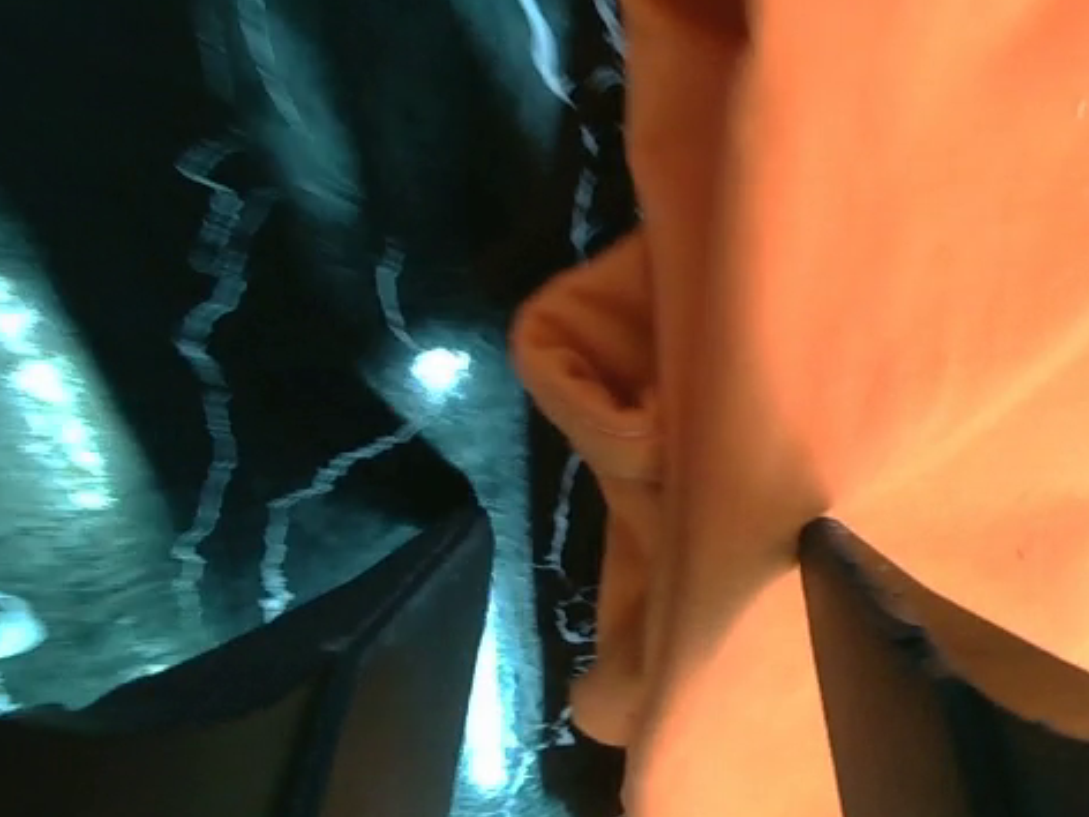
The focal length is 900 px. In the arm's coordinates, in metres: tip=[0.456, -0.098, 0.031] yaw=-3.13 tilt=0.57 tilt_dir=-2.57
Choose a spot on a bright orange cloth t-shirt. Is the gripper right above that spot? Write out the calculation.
Bright orange cloth t-shirt: pixel (1000, 278)
Going straight down, the gripper lands at: (644, 531)
Offset right in the image ≈ 0.063 m
Offset up in the image ≈ 0.035 m
Image right, in the arm's axes = (cos(yaw), sin(yaw)) = (cos(-3.13), sin(-3.13)) = (-1.000, -0.012)
Image up, in the arm's axes = (-sin(yaw), cos(yaw)) = (0.012, -1.000)
Move = offset right * image right + offset up * image up = 0.063 * (-1.000, -0.012) + 0.035 * (0.012, -1.000) = (-0.063, -0.036) m
Goal = tip + move = (0.456, -0.098) + (-0.063, -0.036) = (0.393, -0.134) m
Length of the move = sqrt((-0.063)^2 + (-0.036)^2) = 0.073 m
Lined up (within 0.02 m)? 0.073 >= 0.02, so no
